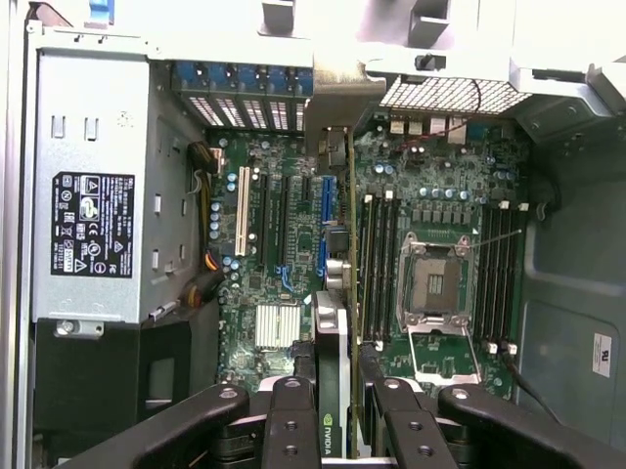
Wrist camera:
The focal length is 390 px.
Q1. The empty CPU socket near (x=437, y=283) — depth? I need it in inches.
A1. approx. 15.3 in

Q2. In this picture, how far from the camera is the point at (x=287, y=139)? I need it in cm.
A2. approx. 38.1 cm

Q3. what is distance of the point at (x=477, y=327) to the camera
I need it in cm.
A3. approx. 39.1 cm

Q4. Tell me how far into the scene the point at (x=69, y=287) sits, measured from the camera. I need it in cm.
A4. approx. 23.7 cm

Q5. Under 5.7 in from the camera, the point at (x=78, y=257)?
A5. no

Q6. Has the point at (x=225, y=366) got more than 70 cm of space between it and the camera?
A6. no

